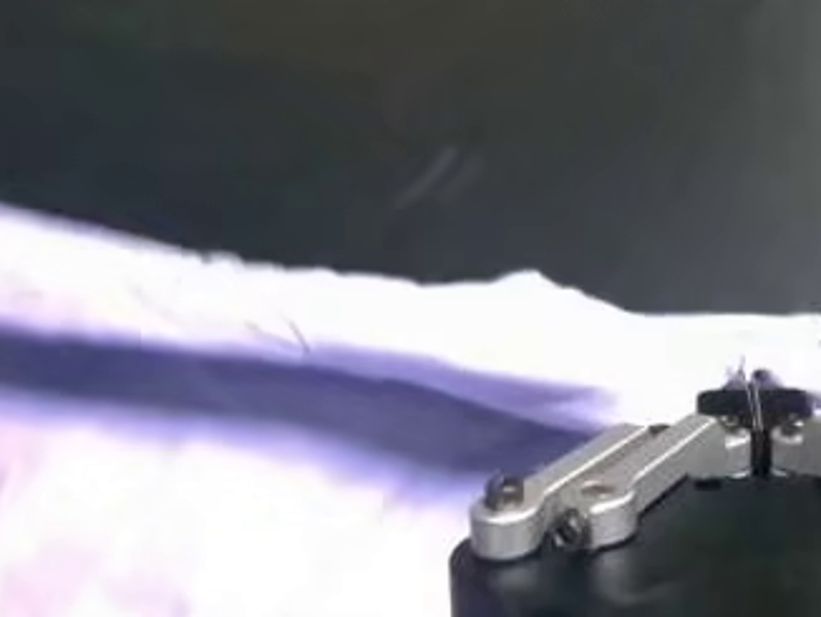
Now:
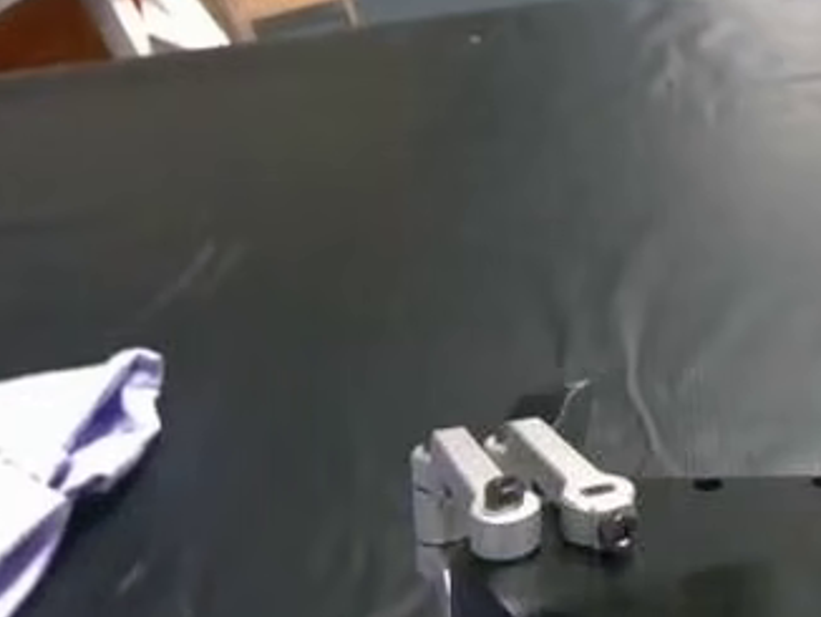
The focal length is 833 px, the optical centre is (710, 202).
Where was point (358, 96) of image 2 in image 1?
[608, 14]
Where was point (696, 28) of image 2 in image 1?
out of view
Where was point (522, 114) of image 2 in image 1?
[768, 84]
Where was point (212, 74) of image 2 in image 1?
out of view
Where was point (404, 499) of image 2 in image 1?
hidden
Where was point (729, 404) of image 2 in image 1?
out of view
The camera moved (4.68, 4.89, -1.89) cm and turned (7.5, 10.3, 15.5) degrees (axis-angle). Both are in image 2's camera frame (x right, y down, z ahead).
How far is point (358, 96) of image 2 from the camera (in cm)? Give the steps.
In image 1: (608, 14)
Lens distortion: small
Corrected for the turn = (608, 14) rotated by (-7.5, -10.3, -15.5) degrees = (422, 174)
Disparity in y = 174 - 96 = 78 px
Pixels from centre = 174 - 202 = -28 px
Depth = (focal length * move down - pixels from centre * move ahead) / disparity = (833 * 4.89 - (-28) * (-1.89)) / 78 = (4073.37 - 52.92) / 78 = 4020.45 / 78 = 51.5 cm
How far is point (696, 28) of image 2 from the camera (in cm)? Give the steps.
In image 1: out of view, so can't triangulate
Depth by eye ~ 52.3 cm
